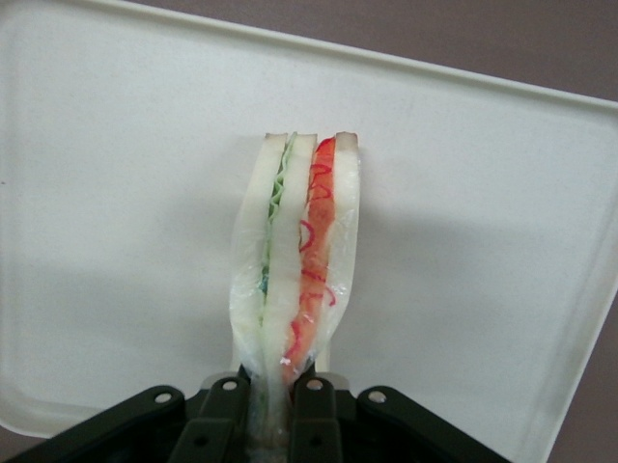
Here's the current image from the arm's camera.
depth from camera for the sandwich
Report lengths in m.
It's 0.134 meters away.

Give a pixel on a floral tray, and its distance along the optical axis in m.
I don't see any floral tray in this image.

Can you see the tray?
yes

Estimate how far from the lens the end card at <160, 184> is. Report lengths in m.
I can't spot any end card.

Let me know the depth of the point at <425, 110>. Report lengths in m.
The camera is 0.209 meters from the point at <425, 110>.

